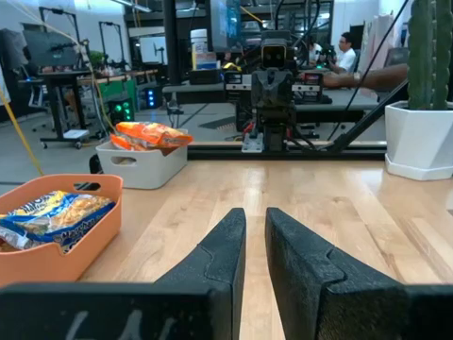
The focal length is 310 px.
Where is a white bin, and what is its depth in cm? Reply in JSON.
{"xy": [148, 169], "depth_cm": 59.2}
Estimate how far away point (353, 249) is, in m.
0.397
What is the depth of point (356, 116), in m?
1.074
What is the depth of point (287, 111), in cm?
70.9
